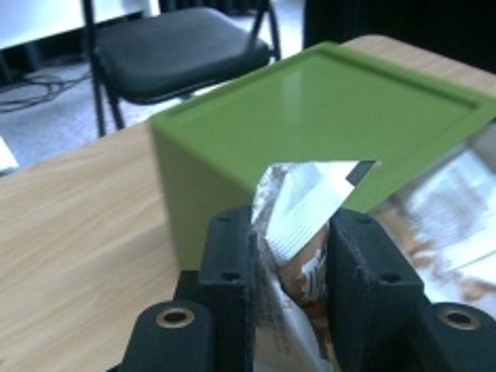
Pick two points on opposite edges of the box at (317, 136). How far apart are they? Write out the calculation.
True size ~ 16.6 cm
Endpoints: (162, 189), (462, 87)
Size in pixels = sqrt((462 - 162)**2 + (189 - 87)**2) = 317 px
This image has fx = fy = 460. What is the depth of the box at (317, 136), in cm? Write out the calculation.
Depth = focal length * true size / size in pixels = 460 * 16.6 / 317 = 24.1 cm
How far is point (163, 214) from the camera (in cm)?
37.2
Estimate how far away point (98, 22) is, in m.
1.75
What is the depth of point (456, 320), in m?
0.07
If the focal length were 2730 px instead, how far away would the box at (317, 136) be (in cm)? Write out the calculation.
Depth = focal length * true size / size in pixels = 2730 * 16.6 / 317 = 143.0 cm
